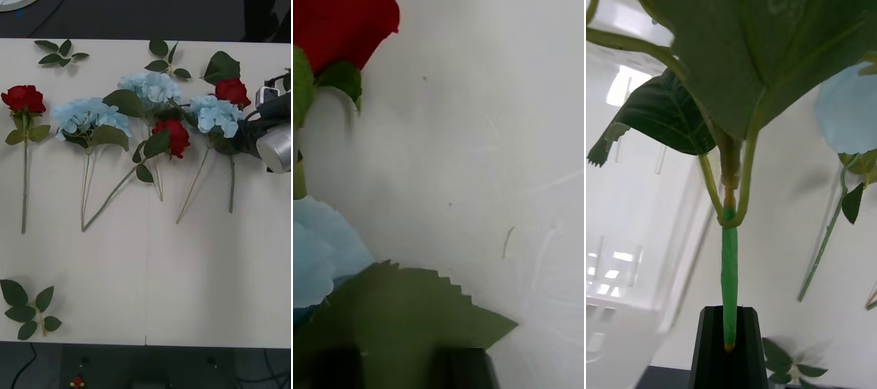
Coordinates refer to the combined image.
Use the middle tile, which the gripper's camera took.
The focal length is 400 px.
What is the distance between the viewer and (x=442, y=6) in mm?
115

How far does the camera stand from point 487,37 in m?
0.115

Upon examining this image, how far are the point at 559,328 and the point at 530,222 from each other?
29 mm

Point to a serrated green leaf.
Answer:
(397, 334)

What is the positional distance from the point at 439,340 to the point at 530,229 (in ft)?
0.124

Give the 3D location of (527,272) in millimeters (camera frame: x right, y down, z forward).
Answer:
(24, 21, 114)

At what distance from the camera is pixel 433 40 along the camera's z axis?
11.5 cm

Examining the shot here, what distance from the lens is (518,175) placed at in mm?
114

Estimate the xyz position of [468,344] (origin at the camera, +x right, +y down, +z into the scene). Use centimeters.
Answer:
(0.8, 3.8, 10.7)

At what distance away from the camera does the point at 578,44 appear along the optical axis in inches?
4.52

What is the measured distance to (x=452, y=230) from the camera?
11.4cm

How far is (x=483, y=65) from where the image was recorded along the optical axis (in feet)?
0.377

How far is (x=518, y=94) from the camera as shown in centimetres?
11.5

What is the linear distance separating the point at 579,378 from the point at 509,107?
0.243ft

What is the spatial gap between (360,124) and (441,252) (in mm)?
43
